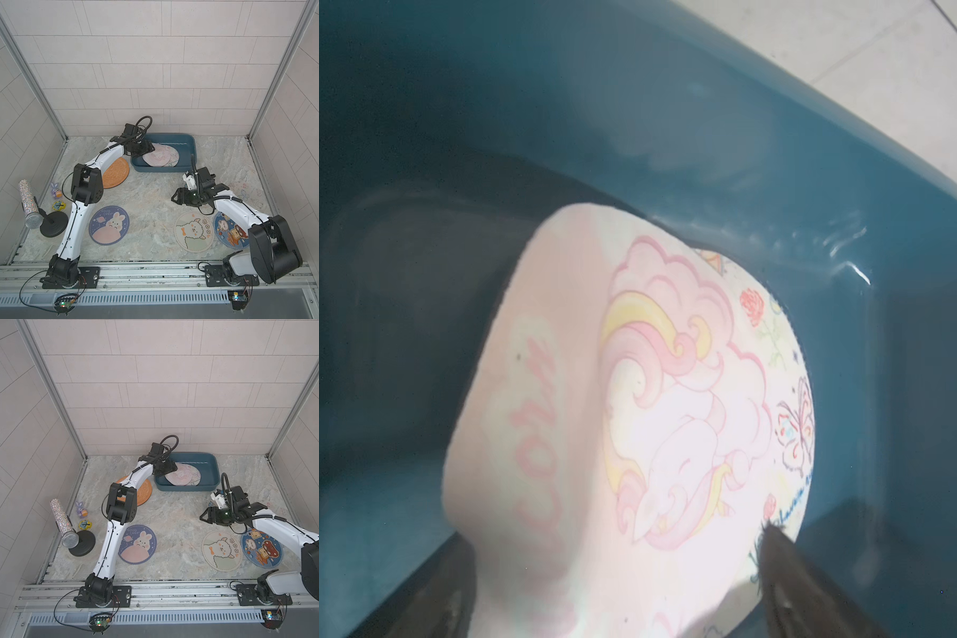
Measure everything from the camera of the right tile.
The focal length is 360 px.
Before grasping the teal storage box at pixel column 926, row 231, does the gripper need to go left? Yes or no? no
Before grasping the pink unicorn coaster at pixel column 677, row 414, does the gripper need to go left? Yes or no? no
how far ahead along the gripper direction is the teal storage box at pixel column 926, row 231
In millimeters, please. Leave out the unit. 144
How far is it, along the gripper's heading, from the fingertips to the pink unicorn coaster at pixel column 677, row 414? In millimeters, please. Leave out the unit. 55
